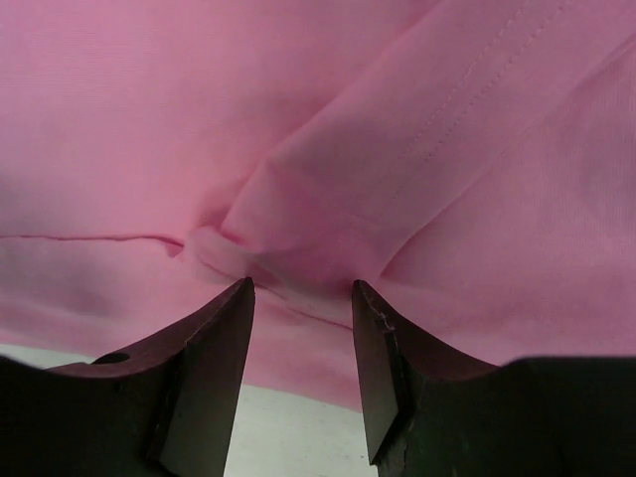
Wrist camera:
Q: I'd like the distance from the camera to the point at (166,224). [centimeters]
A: 18.8 centimeters.
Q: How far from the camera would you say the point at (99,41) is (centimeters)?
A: 14.8 centimeters.
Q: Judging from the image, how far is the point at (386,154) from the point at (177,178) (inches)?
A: 3.7 inches.
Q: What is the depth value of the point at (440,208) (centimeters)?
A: 14.0 centimeters.
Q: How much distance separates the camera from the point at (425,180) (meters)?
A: 0.136 meters.
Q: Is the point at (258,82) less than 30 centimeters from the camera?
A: Yes.
